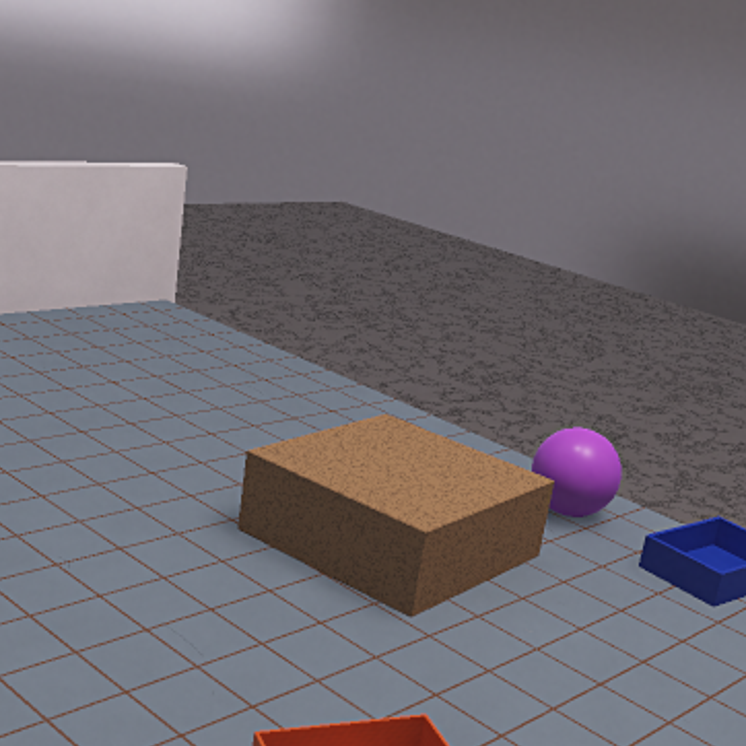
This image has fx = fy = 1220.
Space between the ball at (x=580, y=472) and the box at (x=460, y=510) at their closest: 2.2 inches
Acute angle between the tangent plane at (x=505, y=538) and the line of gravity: 0 degrees
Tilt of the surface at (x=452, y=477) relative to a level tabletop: 0 degrees
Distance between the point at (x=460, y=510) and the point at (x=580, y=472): 6.4 inches
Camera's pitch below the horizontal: 17 degrees
